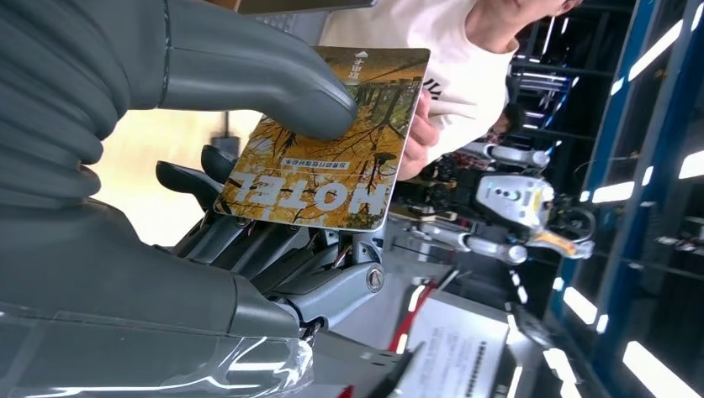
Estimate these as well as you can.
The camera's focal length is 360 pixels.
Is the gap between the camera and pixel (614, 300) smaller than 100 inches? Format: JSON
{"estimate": false}

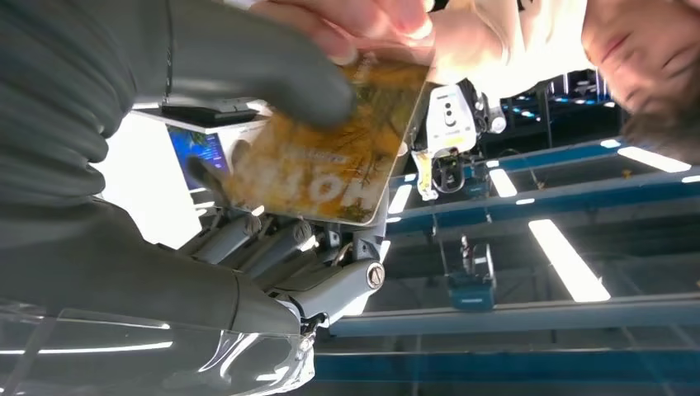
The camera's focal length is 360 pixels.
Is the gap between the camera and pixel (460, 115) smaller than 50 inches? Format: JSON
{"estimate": false}

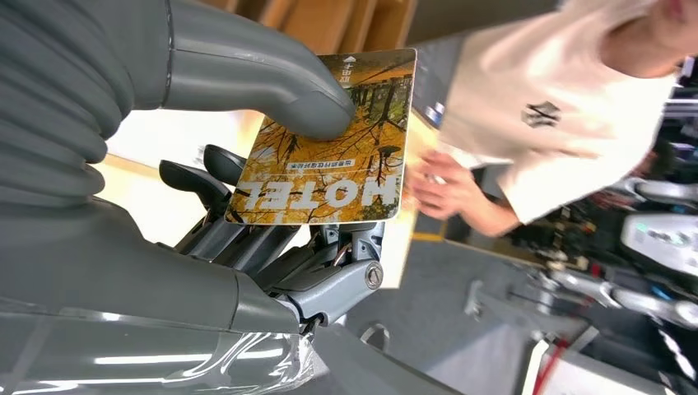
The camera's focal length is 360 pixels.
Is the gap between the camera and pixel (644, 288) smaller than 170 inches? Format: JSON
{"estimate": true}

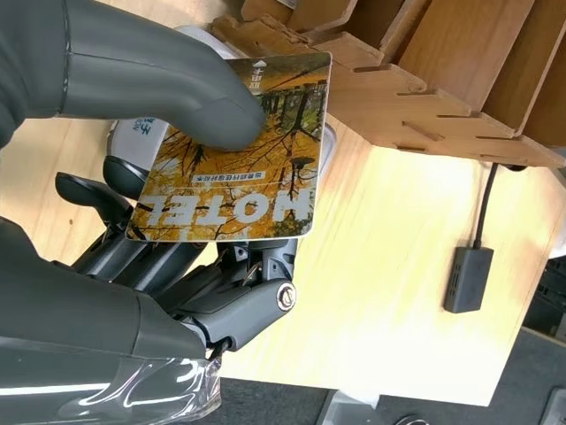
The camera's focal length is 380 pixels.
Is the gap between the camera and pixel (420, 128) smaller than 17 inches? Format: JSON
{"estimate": true}

